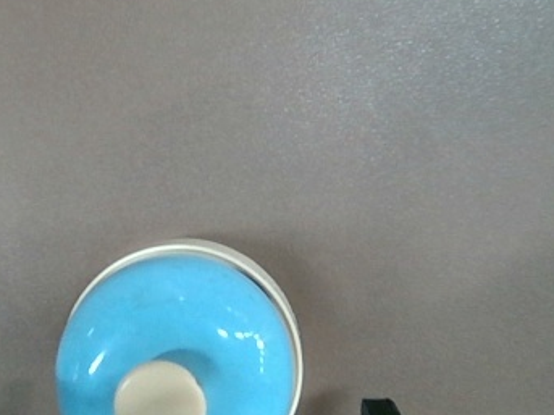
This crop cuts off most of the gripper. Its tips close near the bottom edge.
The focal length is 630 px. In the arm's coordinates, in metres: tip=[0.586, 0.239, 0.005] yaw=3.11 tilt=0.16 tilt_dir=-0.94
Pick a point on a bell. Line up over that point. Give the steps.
Bell: pixel (180, 391)
Spot straight below the gripper: (177, 412)
Gap right in the picture ≈ 0.006 m
Gap up in the picture ≈ 0.014 m
Picture right, in the arm's axes = (cos(yaw), sin(yaw)) = (cos(3.11), sin(3.11)) = (-1.000, 0.032)
Picture up, in the arm's axes = (-sin(yaw), cos(yaw)) = (-0.032, -1.000)
Move = gap right · picture right + gap up · picture up = 0.006 · (-1.000, 0.032) + 0.014 · (-0.032, -1.000) = (-0.006, -0.014) m
Goal = tip + move = (0.586, 0.239) + (-0.006, -0.014) = (0.580, 0.225) m
Length of the move = √((-0.006)² + (-0.014)²) = 0.015 m
Already lined up (within 0.02 m)? 0.015 < 0.02, so yes
